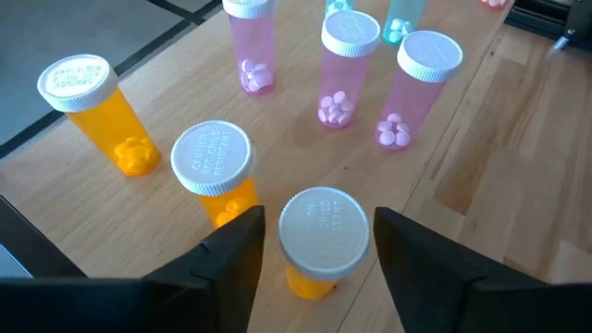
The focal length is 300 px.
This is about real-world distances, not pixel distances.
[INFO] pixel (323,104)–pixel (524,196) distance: 29 cm
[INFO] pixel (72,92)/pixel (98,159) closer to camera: pixel (72,92)
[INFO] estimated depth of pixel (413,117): 15 cm
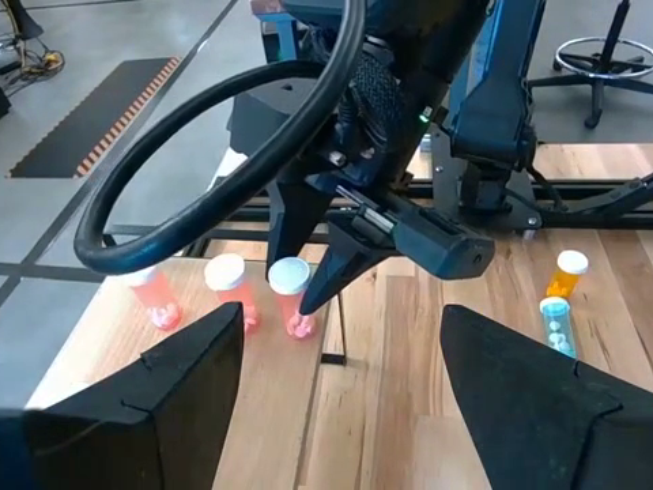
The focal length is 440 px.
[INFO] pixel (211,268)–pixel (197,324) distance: 21 cm
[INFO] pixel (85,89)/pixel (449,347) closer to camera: pixel (449,347)
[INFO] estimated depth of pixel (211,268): 29 cm
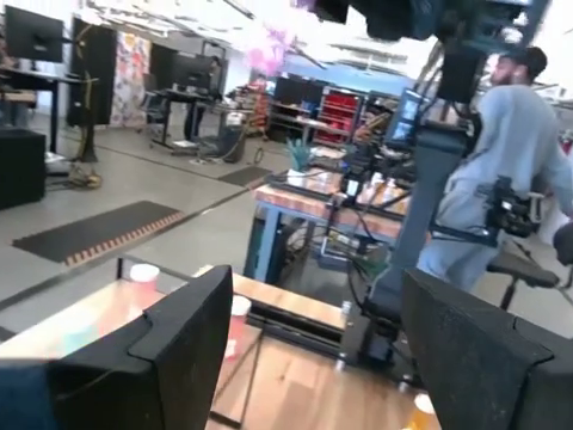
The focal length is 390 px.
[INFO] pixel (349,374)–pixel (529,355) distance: 63 cm
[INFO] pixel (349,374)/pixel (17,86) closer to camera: pixel (349,374)
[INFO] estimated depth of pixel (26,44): 336 cm
